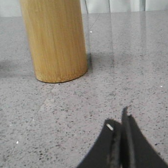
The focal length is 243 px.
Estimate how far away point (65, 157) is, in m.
0.218
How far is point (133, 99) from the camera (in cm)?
29.7
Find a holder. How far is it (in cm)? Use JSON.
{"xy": [53, 31], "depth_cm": 31.8}
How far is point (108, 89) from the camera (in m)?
0.322
